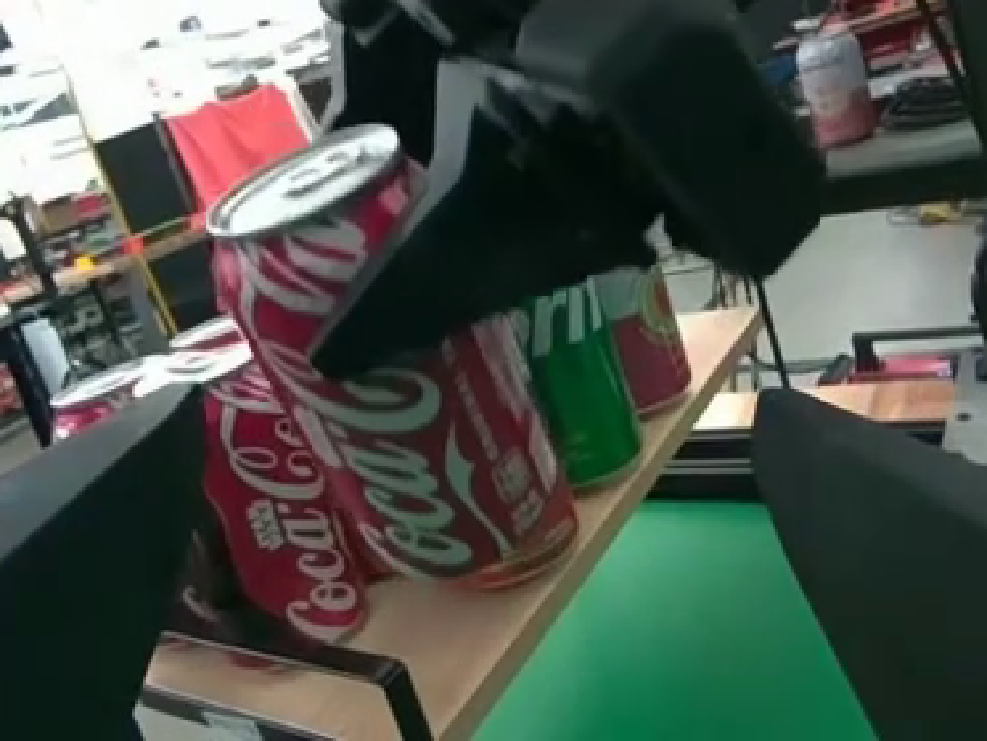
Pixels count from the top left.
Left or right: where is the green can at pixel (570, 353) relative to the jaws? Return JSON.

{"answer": "right"}

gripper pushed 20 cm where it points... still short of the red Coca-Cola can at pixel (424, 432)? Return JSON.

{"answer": false}

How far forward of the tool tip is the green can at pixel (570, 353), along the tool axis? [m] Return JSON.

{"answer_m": 0.25}

